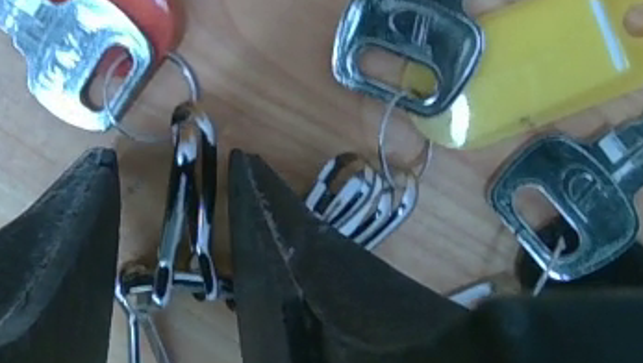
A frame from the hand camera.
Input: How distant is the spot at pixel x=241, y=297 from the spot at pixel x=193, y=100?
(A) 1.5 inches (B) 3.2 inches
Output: (A) 1.5 inches
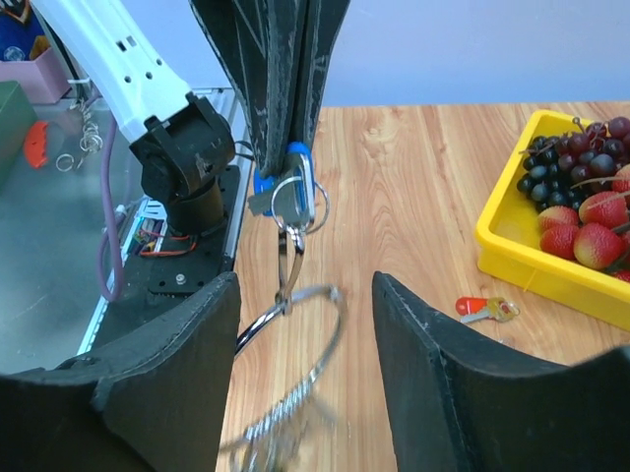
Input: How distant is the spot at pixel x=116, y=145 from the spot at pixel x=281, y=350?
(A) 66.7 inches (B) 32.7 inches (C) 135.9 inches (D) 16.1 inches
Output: (D) 16.1 inches
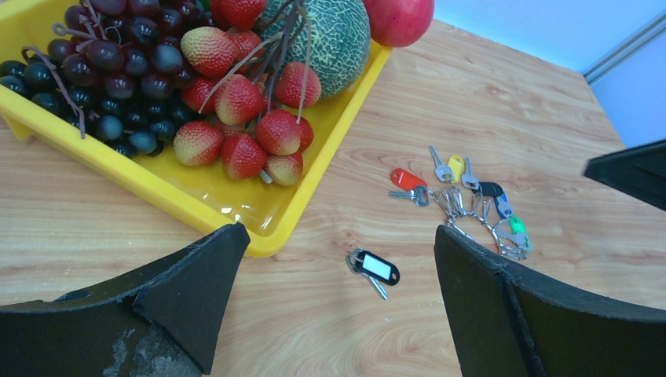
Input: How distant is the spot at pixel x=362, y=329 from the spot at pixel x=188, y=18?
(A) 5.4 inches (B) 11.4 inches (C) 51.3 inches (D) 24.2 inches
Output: (B) 11.4 inches
